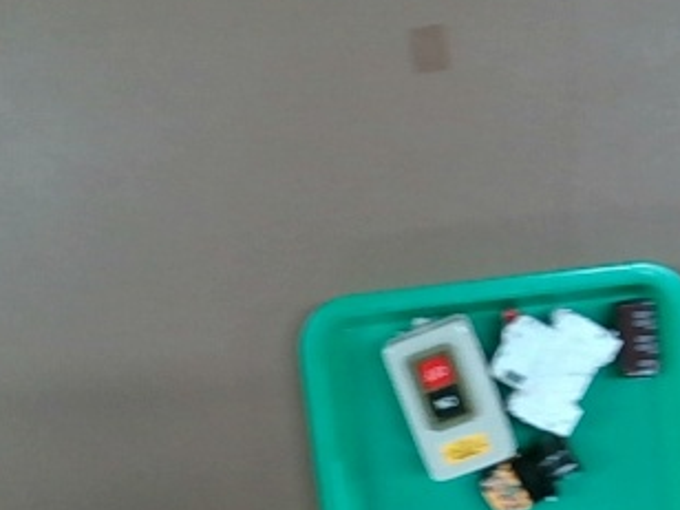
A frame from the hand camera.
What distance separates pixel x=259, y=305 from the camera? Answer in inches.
Roughly 24 inches.
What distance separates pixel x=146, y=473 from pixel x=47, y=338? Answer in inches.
Roughly 5 inches.
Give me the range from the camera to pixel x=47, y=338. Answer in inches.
Roughly 24 inches.
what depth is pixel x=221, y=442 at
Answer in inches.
Roughly 24 inches.
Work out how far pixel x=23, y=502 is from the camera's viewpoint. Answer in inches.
Roughly 25 inches.
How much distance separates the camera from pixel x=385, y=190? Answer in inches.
Roughly 23 inches.
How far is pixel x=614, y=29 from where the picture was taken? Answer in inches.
Roughly 22 inches.
